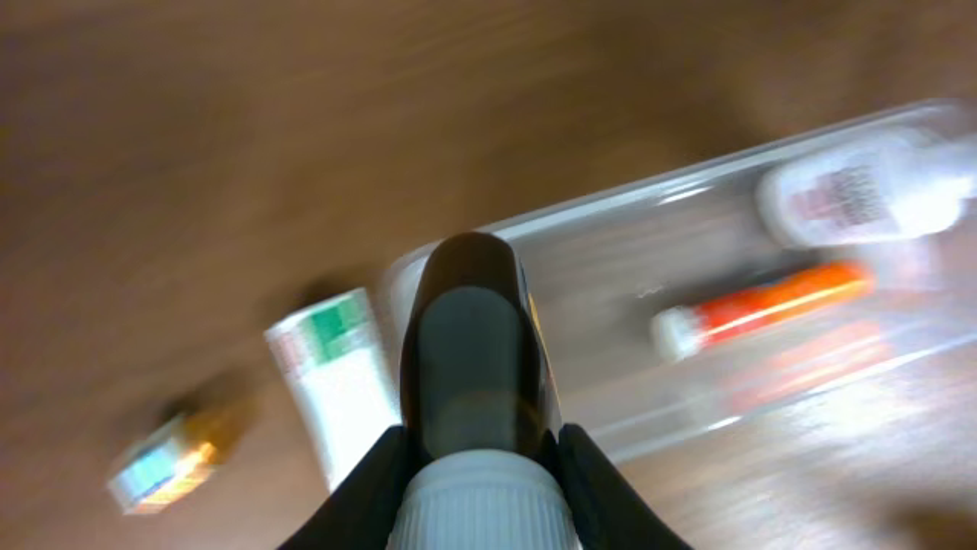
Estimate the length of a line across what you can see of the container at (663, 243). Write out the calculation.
Real size ≈ 18.6 cm
Edge pixels: (723, 157), (794, 399)
Size in the image = sqrt((794 - 723)^2 + (399 - 157)^2) = 252 px
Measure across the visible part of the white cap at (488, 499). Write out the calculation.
Real size ≈ 2.4 cm
Edge pixels: (405, 499), (562, 499)
Size in the image = 562 - 405 = 157 px
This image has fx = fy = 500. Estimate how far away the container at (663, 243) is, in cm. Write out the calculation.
Distance from the camera = focal length * real size / size in the image = 500 * 18.6 / 252 = 36.9 cm
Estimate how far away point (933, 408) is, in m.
0.373
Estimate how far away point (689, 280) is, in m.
0.357
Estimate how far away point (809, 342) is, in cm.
36.5
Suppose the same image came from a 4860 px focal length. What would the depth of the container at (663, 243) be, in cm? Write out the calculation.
Distance from the camera = focal length * real size / size in the image = 4860 * 18.6 / 252 = 358.7 cm
